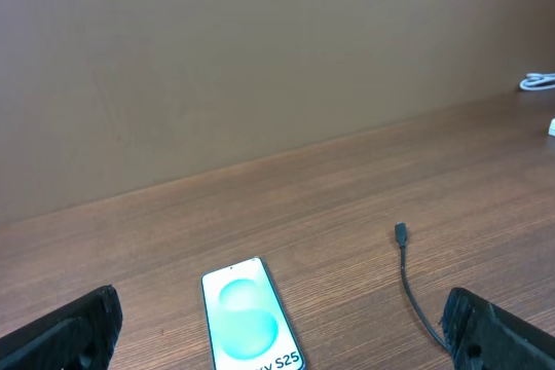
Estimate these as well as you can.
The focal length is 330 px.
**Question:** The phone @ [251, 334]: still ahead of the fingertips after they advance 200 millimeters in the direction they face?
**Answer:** No.

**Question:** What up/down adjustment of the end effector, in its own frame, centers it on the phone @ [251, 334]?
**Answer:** Down: 170 millimeters.

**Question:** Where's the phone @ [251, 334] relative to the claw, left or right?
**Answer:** Left.

